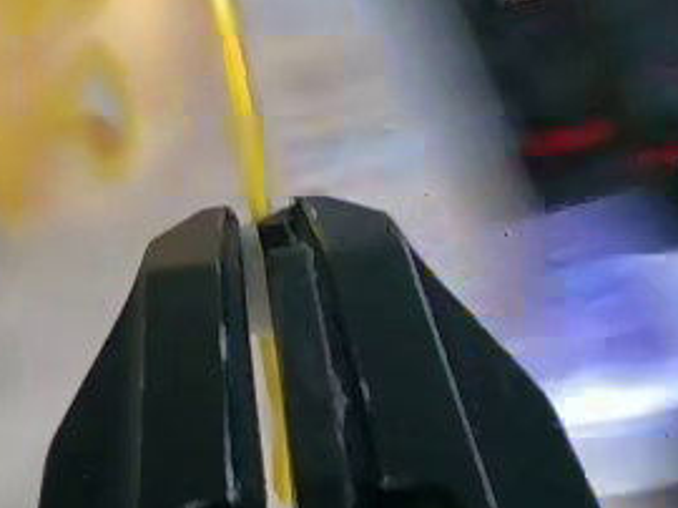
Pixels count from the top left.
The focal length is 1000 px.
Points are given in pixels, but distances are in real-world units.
Q: Find the distance between the point at 365,235 and the point at 91,406.
A: about 3 cm
Q: What's the camera's distance to the point at 330,220?
A: about 9 cm
Q: Guess how far the point at 99,373 is from the lens.
A: about 7 cm
Q: what depth is the point at 435,421 at
A: about 7 cm
Q: What distance separates the point at 91,406 from the camera?
A: about 7 cm
Q: Measure how far the point at 463,398 and the point at 232,333 are from each other.
A: about 2 cm
Q: what is distance of the point at 232,333 to the camera
A: about 8 cm
